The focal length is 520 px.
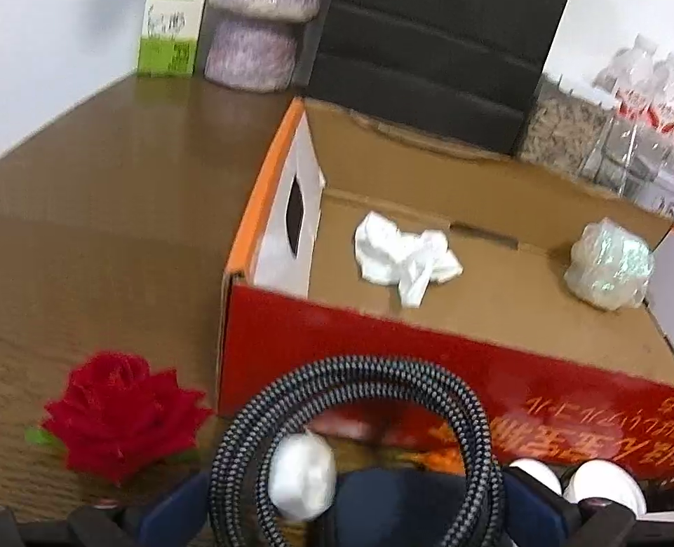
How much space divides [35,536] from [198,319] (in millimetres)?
177

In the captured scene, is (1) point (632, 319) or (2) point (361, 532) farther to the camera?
(1) point (632, 319)

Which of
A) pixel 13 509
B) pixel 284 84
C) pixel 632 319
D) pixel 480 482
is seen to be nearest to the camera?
pixel 480 482

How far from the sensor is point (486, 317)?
1.013ft

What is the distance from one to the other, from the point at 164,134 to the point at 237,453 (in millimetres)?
370

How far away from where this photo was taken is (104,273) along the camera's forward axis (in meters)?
0.265

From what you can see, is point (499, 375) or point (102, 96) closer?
point (499, 375)

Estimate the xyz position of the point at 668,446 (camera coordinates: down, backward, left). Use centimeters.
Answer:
(7.8, -20.5, -16.0)

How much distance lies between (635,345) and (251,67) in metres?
0.492

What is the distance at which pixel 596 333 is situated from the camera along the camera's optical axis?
328 mm

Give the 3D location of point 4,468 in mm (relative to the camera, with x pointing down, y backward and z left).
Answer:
(69, -160, 128)

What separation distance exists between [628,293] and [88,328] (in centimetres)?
34.2

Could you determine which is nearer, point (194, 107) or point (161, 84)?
point (194, 107)

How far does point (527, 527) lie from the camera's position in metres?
0.113

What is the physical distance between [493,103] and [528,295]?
317mm

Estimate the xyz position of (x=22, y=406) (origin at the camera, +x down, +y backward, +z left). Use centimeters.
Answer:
(5.1, -18.5, 13.2)

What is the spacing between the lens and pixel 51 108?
0.720m

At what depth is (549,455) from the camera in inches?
8.30

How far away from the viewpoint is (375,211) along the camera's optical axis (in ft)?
1.265

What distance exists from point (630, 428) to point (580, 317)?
150mm

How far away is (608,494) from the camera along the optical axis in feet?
0.634

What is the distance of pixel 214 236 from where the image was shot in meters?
0.318

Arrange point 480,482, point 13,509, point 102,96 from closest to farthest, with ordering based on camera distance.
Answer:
point 480,482, point 13,509, point 102,96
